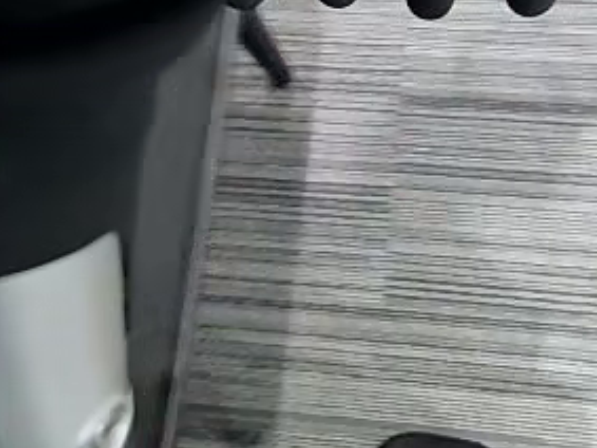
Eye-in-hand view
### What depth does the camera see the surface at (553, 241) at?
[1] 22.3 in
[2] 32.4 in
1

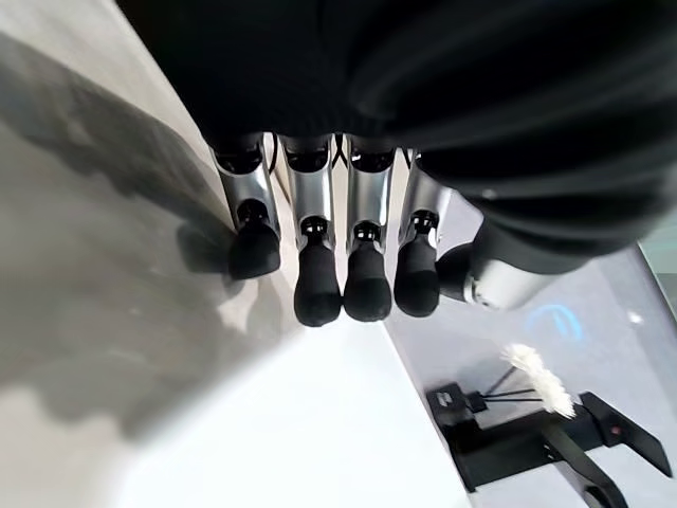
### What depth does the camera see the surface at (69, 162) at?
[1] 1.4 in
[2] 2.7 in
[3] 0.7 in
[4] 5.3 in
2

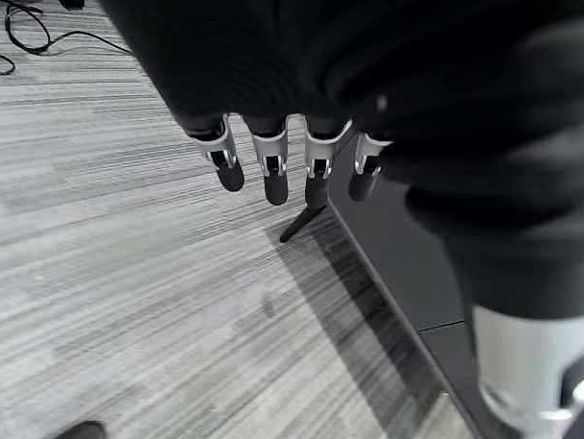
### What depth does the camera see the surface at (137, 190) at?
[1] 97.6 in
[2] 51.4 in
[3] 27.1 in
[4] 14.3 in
3

